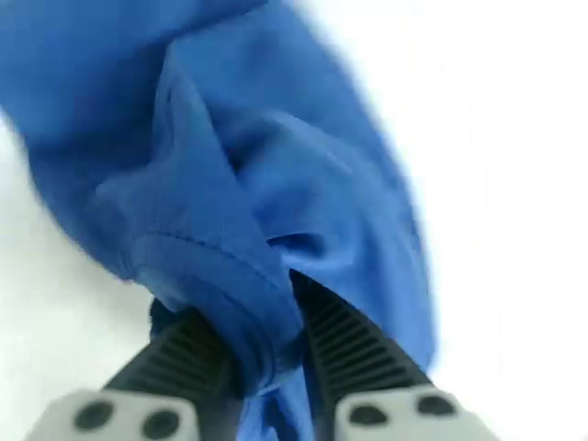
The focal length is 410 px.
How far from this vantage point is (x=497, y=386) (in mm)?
220

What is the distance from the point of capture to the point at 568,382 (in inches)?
8.88

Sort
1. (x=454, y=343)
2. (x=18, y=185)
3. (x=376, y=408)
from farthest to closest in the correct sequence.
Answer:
1. (x=454, y=343)
2. (x=18, y=185)
3. (x=376, y=408)

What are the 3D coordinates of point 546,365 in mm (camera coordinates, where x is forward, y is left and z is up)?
(223, -130, -77)

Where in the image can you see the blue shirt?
[277,165]

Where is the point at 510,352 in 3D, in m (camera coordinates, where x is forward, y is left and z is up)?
(0.219, -0.109, -0.069)

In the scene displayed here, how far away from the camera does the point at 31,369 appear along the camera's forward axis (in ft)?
0.621

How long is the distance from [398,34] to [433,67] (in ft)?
0.075

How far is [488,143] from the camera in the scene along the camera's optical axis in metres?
0.206

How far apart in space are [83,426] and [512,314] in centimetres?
20.8

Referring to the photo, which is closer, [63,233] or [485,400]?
[63,233]

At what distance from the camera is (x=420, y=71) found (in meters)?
0.197

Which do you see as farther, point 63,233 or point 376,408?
point 63,233

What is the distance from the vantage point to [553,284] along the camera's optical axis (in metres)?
0.219

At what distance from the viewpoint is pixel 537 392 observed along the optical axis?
0.734 feet

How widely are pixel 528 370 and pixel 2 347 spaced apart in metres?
0.260

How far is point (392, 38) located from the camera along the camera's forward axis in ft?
0.632

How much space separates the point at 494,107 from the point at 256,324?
16.6 cm
